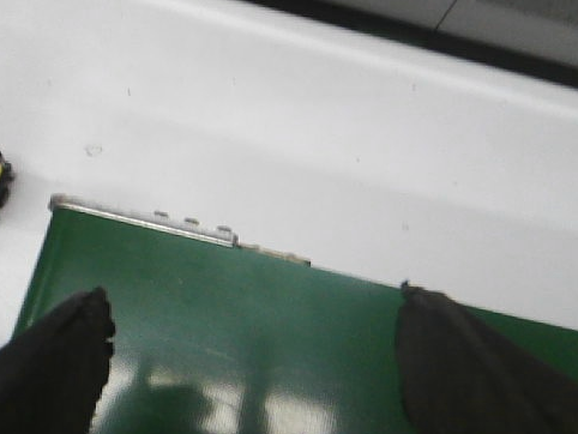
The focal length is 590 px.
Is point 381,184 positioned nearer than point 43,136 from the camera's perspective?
No

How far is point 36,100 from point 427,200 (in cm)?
22.8

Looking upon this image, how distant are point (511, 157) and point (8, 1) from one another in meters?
0.312

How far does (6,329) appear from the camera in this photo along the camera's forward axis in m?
0.284

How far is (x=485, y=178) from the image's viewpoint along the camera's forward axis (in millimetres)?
354

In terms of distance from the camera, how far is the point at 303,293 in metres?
0.248

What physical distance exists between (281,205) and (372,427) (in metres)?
0.130

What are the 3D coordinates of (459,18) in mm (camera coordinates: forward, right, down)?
(352, 101, -118)

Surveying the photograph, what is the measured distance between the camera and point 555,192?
14.16 inches

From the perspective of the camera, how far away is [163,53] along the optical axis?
34.2 centimetres

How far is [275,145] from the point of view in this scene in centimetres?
33.7

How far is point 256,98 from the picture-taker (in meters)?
0.344

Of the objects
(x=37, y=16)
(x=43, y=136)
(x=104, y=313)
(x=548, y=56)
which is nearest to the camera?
(x=104, y=313)

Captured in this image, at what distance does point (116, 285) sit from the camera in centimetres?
23.5

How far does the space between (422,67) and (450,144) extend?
2.10 inches

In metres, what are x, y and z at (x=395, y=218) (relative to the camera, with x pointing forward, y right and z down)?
(0.336, 0.060, 0.001)

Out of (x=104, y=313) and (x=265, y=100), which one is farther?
(x=265, y=100)

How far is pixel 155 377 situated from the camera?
0.229 metres

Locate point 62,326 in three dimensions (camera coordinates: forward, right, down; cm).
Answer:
(9.7, -3.8, 1.8)

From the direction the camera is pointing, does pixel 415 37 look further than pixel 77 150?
Yes

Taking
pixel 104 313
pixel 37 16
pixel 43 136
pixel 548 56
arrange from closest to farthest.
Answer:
pixel 104 313, pixel 43 136, pixel 37 16, pixel 548 56

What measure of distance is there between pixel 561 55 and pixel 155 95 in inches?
9.76

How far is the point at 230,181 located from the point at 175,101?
5.8 cm
